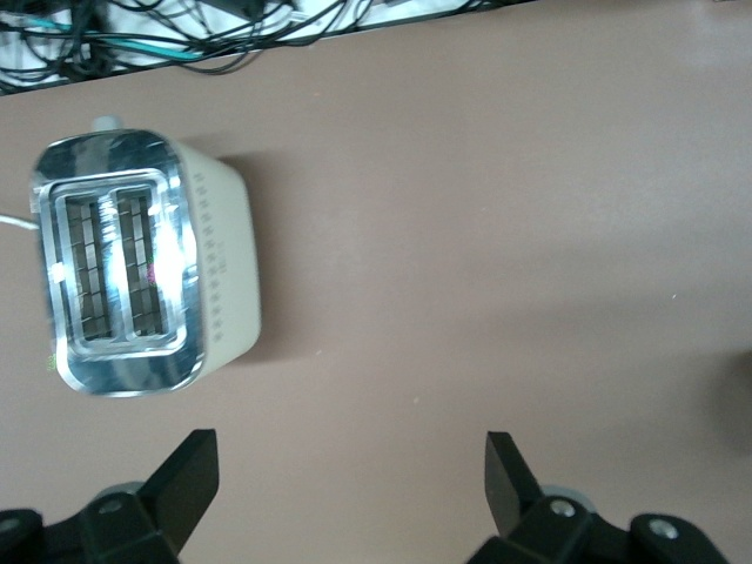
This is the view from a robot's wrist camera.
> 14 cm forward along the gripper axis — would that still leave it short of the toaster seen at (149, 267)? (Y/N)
Y
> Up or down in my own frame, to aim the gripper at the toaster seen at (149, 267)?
up
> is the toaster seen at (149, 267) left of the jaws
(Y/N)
Y
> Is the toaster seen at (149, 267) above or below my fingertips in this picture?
above
